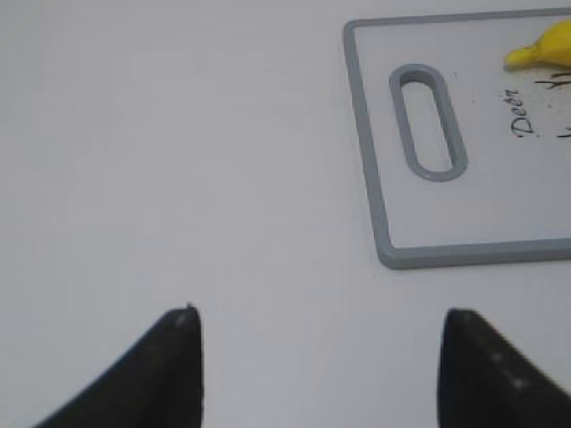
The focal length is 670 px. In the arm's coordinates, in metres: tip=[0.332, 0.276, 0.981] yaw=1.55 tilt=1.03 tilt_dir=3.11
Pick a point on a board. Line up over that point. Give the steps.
Board: pixel (522, 224)
Where the gripper would land: below the image
Gap right in the image ≈ 0.129 m
Gap up in the image ≈ 0.183 m
Image right, in the arm's axes = (cos(yaw), sin(yaw)) = (cos(1.55), sin(1.55)) = (0.021, 1.000)
Image up, in the arm's axes = (-sin(yaw), cos(yaw)) = (-1.000, 0.021)
Move = gap right × image right + gap up × image up = 0.129 × (0.021, 1.000) + 0.183 × (-1.000, 0.021) = (-0.180, 0.133) m
New position = tip + move = (0.332, 0.276) + (-0.180, 0.133) = (0.152, 0.409) m
Distance to move = √((-0.180)² + 0.133²) = 0.224 m
Lined up before moving (within 0.02 m)? 0.224 ≥ 0.02, so no
